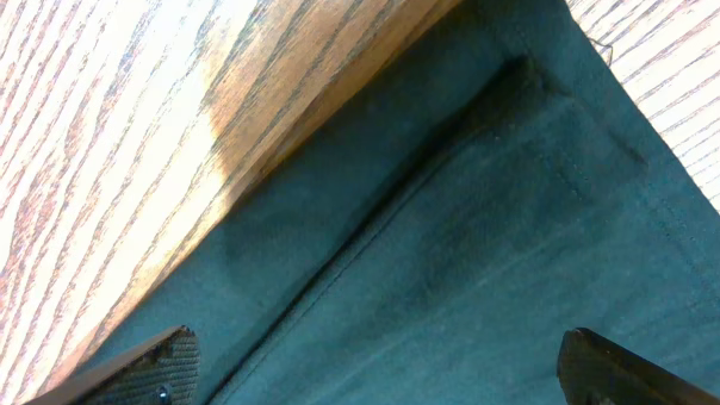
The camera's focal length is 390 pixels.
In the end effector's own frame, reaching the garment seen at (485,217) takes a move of 4.3 cm to the right, 0.2 cm up and 6.9 cm forward.
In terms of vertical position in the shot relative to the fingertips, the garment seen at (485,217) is further up.
